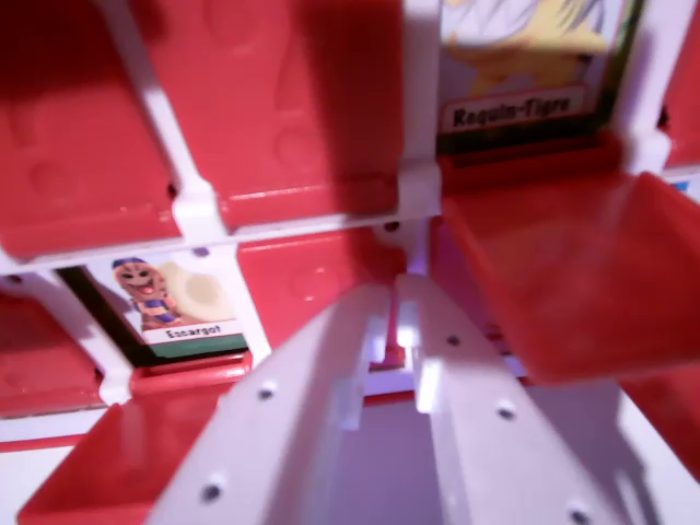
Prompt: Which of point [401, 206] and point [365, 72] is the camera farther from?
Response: Looks like point [401, 206].

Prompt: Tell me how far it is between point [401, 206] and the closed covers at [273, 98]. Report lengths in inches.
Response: The distance is about 1.7 inches.

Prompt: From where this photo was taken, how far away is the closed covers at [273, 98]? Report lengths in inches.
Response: 3.5 inches or so.

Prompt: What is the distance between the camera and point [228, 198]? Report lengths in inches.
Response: Close to 4.1 inches.

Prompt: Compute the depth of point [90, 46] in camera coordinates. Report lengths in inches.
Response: Its depth is about 3.2 inches.

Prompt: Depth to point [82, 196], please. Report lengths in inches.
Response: Close to 4.0 inches.

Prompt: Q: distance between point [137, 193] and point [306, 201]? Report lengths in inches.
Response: About 1.8 inches.

